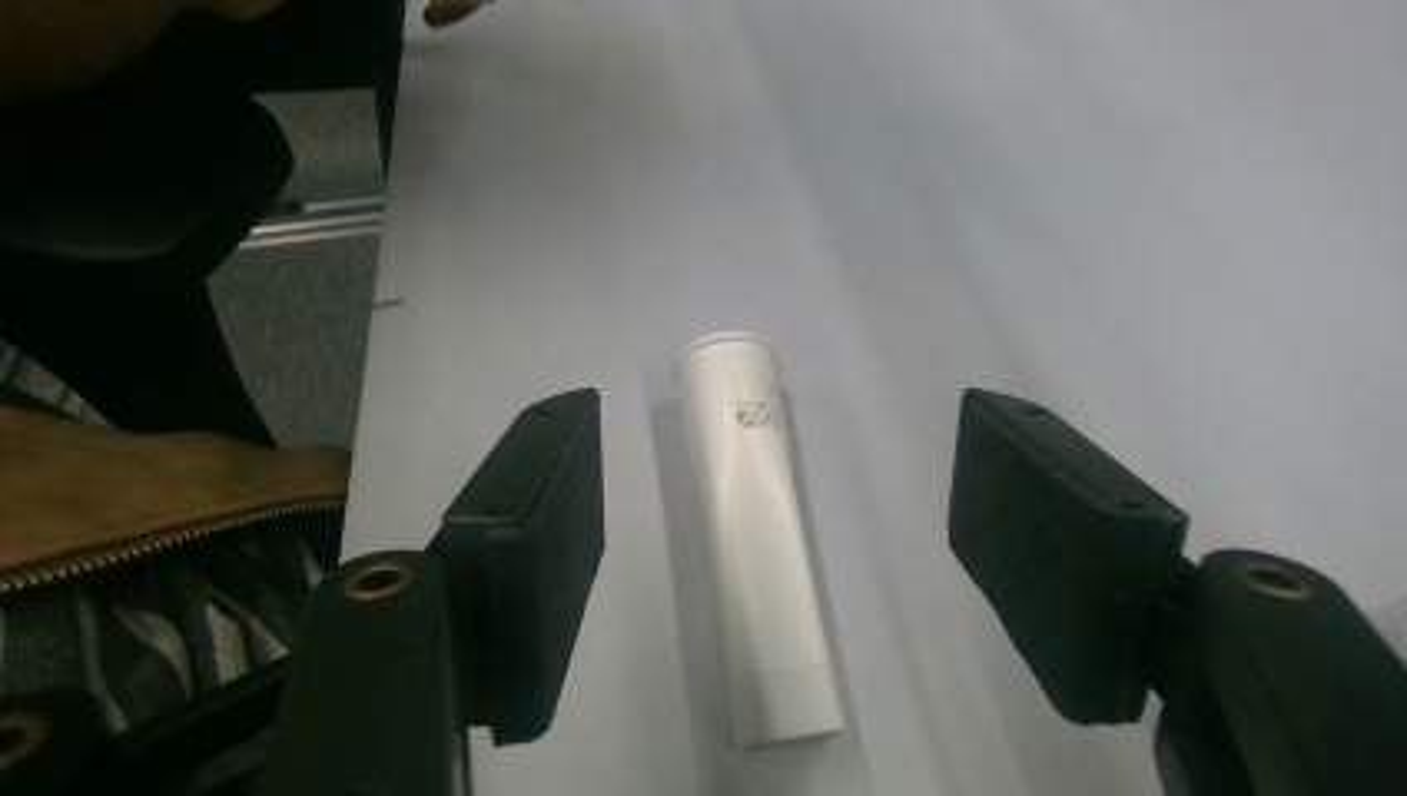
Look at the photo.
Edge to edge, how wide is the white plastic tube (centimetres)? 1.9 cm
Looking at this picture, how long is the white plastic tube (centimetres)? 8.7 cm
